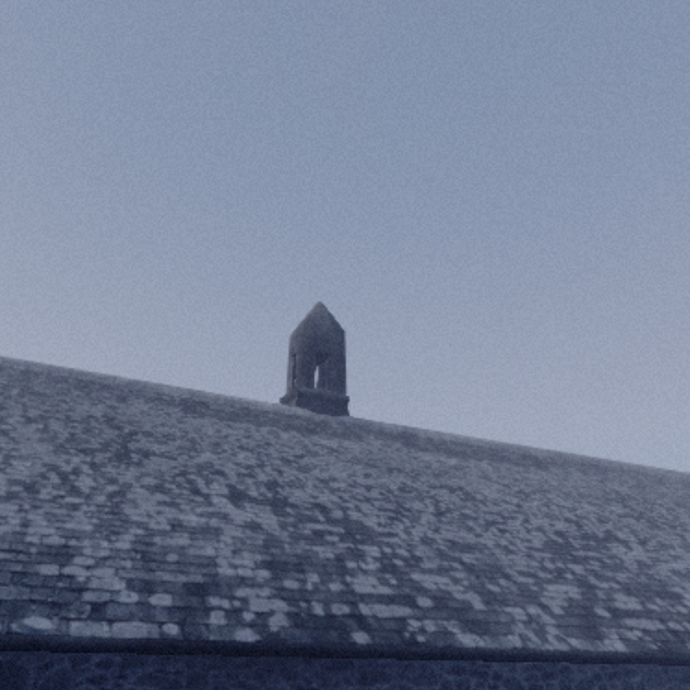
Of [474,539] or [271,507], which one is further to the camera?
[474,539]

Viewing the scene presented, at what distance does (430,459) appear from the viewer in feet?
61.1

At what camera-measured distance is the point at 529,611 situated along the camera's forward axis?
12.5m

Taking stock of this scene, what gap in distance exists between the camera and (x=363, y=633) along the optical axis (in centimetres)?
1014

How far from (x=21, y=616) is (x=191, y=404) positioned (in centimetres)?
876

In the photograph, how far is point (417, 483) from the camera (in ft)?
54.7

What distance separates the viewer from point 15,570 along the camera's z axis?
8757 mm

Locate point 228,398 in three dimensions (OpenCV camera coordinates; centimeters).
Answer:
(-352, 169, 1737)

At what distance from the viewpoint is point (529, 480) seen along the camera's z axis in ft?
64.0

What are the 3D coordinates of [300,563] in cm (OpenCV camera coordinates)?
(-89, 423, 1130)

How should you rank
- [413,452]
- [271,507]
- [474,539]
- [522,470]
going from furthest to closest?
[522,470] > [413,452] > [474,539] > [271,507]

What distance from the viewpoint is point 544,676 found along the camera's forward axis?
11.4 metres

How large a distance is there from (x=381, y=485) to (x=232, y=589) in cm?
644

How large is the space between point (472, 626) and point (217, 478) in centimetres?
601

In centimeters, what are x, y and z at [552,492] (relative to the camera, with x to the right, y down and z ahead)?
(635, 470, 1903)

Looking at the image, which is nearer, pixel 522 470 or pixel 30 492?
pixel 30 492

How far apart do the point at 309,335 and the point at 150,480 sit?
857cm

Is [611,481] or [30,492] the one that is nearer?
[30,492]

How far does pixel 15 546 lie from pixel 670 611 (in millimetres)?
14064

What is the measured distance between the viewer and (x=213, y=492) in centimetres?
1256

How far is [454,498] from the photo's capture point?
16.5m

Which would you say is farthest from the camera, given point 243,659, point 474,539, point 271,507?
point 474,539

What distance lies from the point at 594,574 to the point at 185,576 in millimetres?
10083
